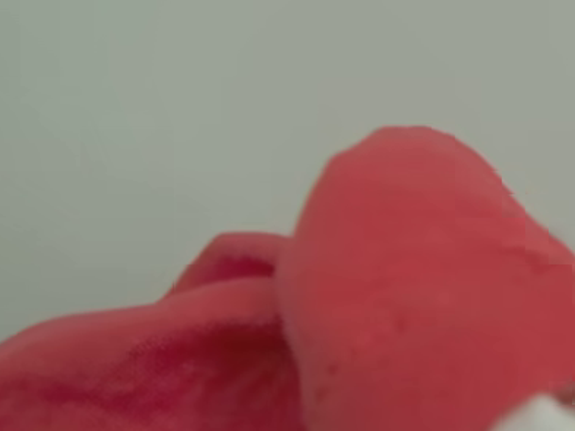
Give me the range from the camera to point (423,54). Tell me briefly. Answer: The estimated depth of point (423,54) from the camera is 436 mm.
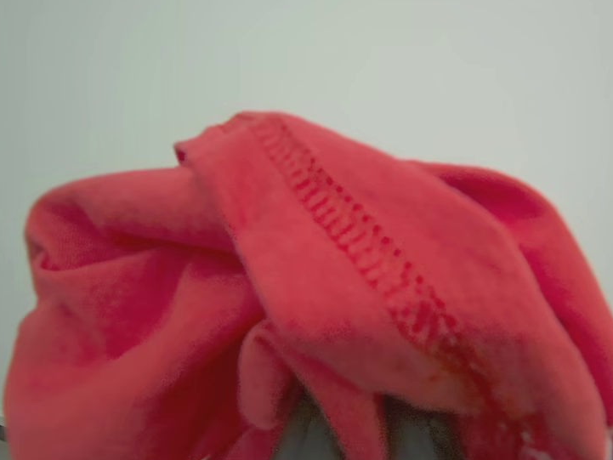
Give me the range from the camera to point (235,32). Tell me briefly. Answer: The estimated depth of point (235,32) from the camera is 580 mm.
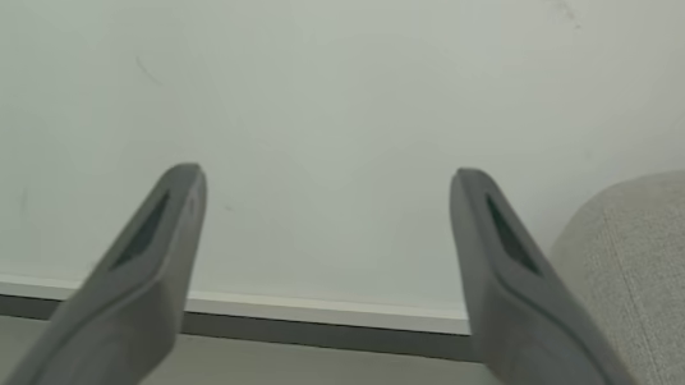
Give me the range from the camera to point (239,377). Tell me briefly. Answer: The estimated depth of point (239,377) from the camera is 784 mm.
